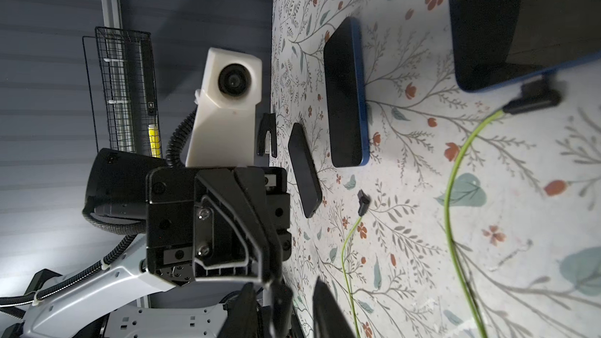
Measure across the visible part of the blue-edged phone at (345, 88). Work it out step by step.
Actual size ≈ 14.6 cm
Edge pixels: (340, 24), (351, 166)
Size in the image = √((351 - 340)² + (166 - 24)²) = 142 px
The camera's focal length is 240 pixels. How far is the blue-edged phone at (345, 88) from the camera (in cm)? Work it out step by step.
Distance from the camera = focal length · actual size / size in the image = 240 · 14.6 / 142 = 24.7 cm
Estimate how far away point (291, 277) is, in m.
0.516
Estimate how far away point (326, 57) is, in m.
0.308
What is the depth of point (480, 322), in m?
0.142
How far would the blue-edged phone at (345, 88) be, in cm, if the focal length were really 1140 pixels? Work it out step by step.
Distance from the camera = focal length · actual size / size in the image = 1140 · 14.6 / 142 = 117.2 cm
